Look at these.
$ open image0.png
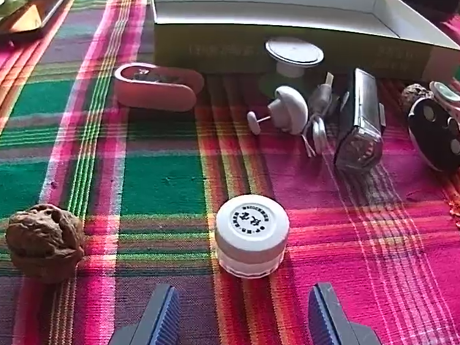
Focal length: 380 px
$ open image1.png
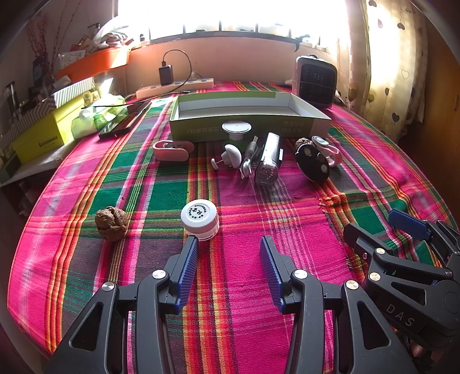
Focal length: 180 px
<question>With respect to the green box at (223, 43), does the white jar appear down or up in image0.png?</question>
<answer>Down</answer>
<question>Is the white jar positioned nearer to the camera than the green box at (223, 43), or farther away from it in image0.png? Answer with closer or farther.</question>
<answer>Closer</answer>
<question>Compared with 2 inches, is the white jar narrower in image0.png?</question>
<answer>Yes</answer>
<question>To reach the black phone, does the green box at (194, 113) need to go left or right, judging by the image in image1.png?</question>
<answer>Left</answer>
